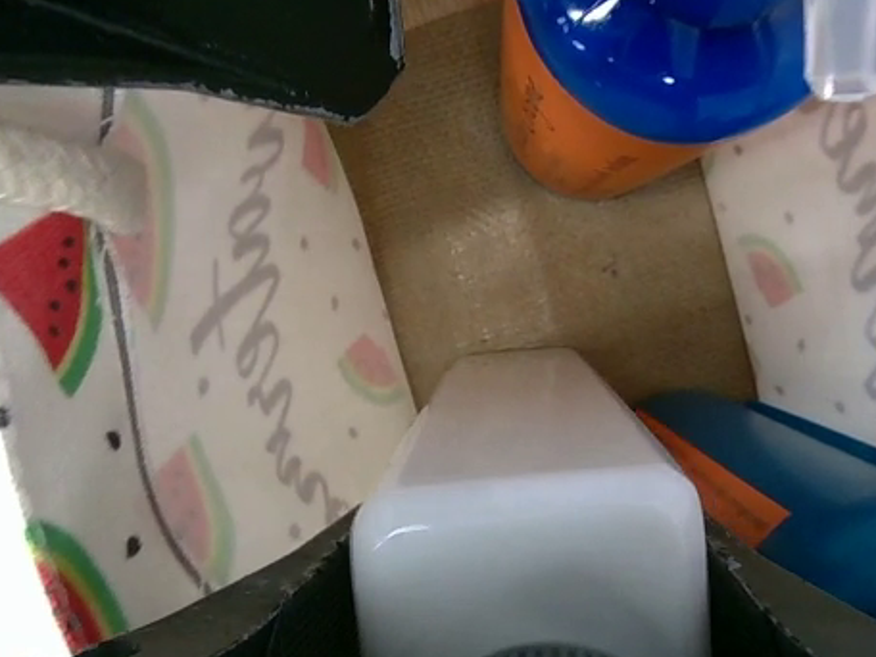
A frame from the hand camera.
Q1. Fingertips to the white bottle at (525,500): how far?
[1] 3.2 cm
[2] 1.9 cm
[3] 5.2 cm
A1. [3]

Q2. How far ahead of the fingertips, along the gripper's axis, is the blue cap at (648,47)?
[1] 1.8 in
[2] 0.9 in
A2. [2]

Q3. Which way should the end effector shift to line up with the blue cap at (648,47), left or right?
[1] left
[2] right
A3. [2]

